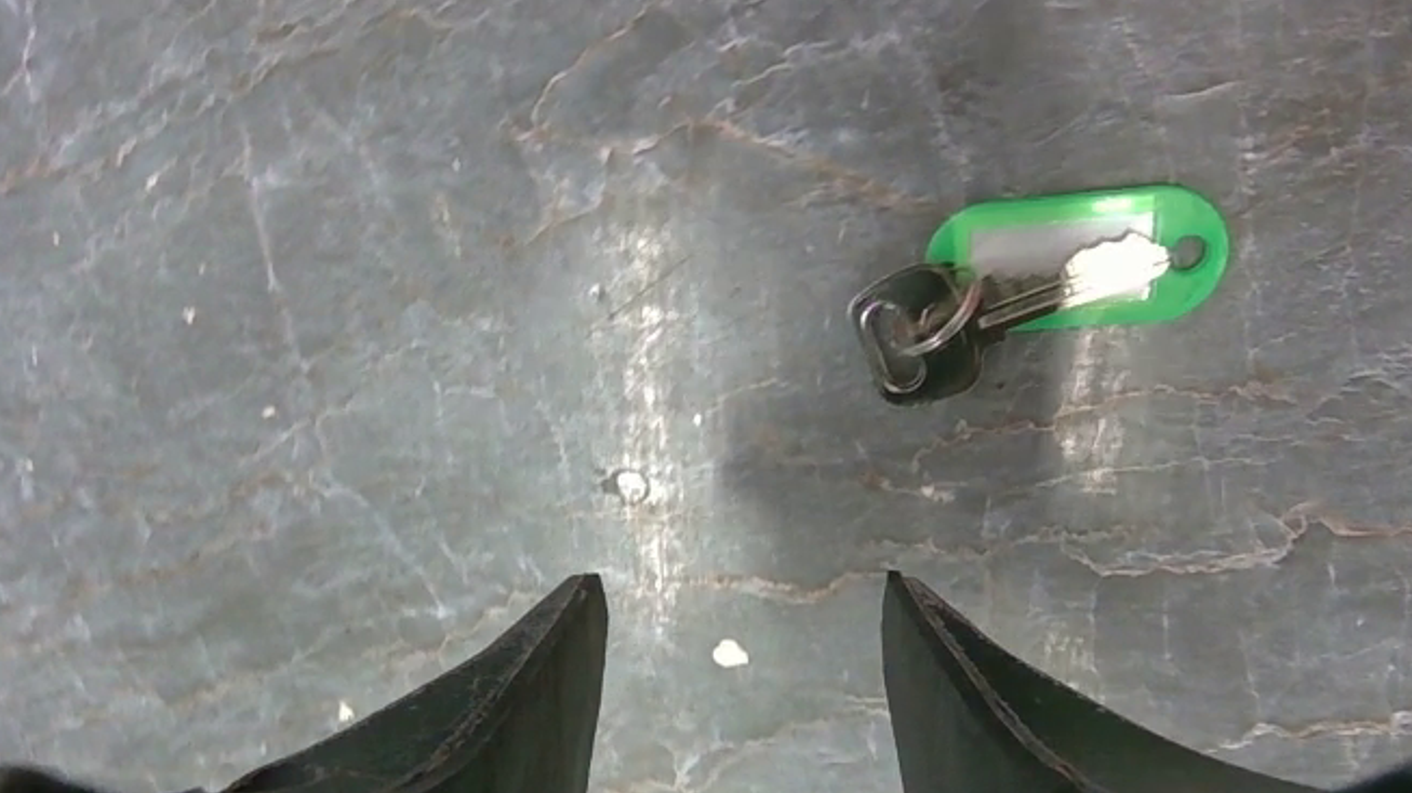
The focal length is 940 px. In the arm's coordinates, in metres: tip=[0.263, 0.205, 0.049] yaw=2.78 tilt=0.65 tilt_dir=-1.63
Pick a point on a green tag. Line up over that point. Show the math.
Green tag: at (1004, 238)
Spot straight below the gripper: (785, 529)
Error right in the picture ≈ 0.039 m
Error up in the picture ≈ 0.055 m
Picture right, in the arm's axes = (cos(yaw), sin(yaw)) = (cos(2.78), sin(2.78)) = (-0.935, 0.354)
Picture up, in the arm's axes = (-sin(yaw), cos(yaw)) = (-0.354, -0.935)
Move = error right × picture right + error up × picture up = 0.039 × (-0.935, 0.354) + 0.055 × (-0.354, -0.935) = (-0.056, -0.038) m
Target = tip + move = (0.263, 0.205) + (-0.056, -0.038) = (0.207, 0.167) m
Distance to move = √((-0.056)² + (-0.038)²) = 0.068 m
Lined up before moving (within 0.02 m)? 0.068 ≥ 0.02, so no
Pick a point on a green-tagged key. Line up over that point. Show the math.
Green-tagged key: at (1080, 260)
Spot straight below the gripper: (785, 529)
Error right in the picture ≈ 0.051 m
Error up in the picture ≈ 0.051 m
Picture right, in the arm's axes = (cos(yaw), sin(yaw)) = (cos(2.78), sin(2.78)) = (-0.935, 0.354)
Picture up, in the arm's axes = (-sin(yaw), cos(yaw)) = (-0.354, -0.935)
Move = error right × picture right + error up × picture up = 0.051 × (-0.935, 0.354) + 0.051 × (-0.354, -0.935) = (-0.066, -0.030) m
Target = tip + move = (0.263, 0.205) + (-0.066, -0.030) = (0.197, 0.175) m
Distance to move = √((-0.066)² + (-0.030)²) = 0.072 m
Lined up before moving (within 0.02 m)? 0.072 ≥ 0.02, so no
